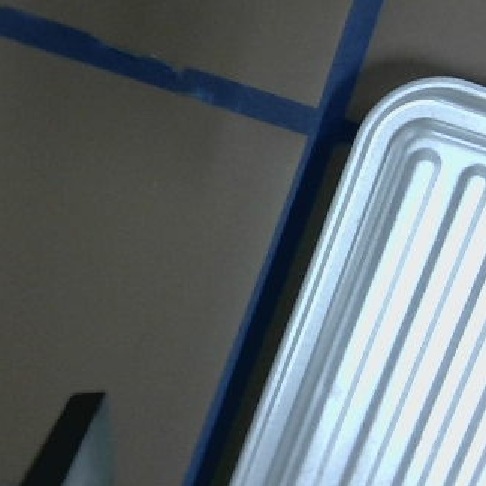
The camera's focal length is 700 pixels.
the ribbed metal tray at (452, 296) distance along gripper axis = 94 mm
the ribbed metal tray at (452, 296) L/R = right
